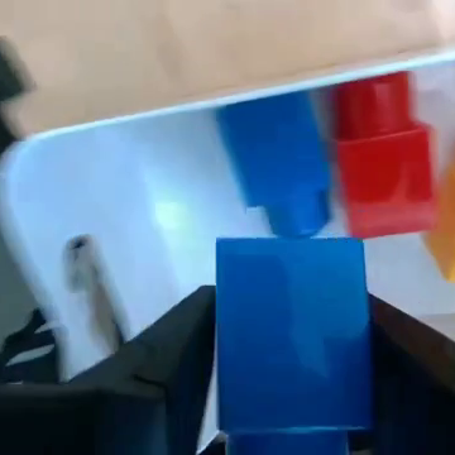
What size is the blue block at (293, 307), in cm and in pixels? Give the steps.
Real size ≈ 3.8 cm
Opposite edges: (293, 239), (293, 431)
Size in pixels = 431 − 239 = 192 px
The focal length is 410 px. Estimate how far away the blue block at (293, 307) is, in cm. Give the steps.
Distance = focal length × real size ÷ size in pixels = 410 × 3.8 ÷ 192 = 8.1 cm
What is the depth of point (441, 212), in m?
0.17
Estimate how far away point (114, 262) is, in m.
0.17
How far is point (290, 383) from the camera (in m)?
0.08
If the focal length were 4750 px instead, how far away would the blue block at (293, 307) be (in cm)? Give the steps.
Distance = focal length × real size ÷ size in pixels = 4750 × 3.8 ÷ 192 = 94.0 cm
